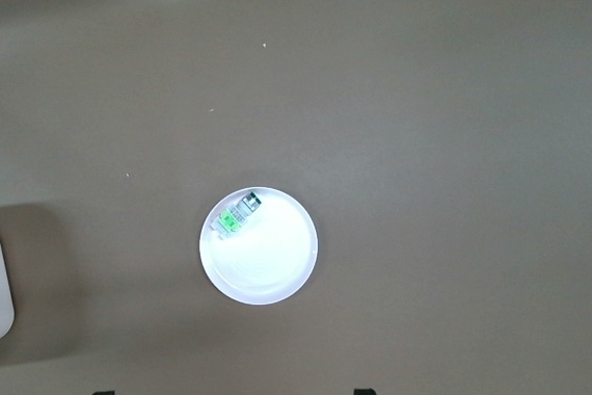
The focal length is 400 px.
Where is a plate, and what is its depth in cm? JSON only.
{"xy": [261, 265], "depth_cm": 64.4}
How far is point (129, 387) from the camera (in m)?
0.668
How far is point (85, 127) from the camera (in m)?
0.631
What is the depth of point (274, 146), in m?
0.632
